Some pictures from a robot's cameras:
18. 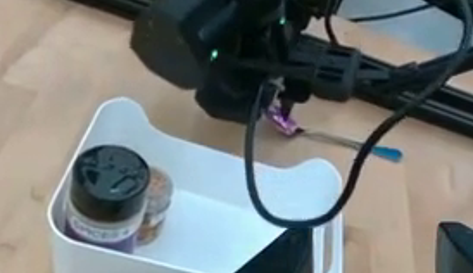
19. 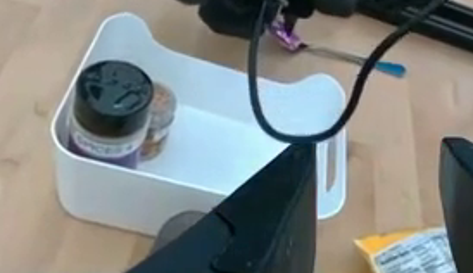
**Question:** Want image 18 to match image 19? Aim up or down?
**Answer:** down

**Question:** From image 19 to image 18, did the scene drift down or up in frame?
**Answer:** down

